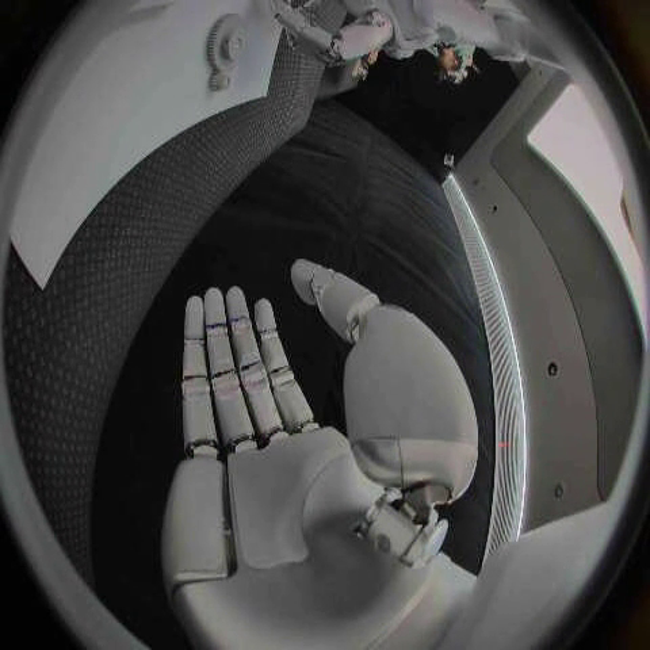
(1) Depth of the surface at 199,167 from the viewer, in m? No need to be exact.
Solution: 0.18 metres
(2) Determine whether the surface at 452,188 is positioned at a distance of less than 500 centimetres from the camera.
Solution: Yes
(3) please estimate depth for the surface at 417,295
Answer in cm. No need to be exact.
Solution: 94 centimetres
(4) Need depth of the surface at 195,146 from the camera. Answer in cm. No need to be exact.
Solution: 15 centimetres
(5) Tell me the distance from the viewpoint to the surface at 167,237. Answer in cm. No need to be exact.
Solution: 17 centimetres
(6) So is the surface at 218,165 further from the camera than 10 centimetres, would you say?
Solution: Yes
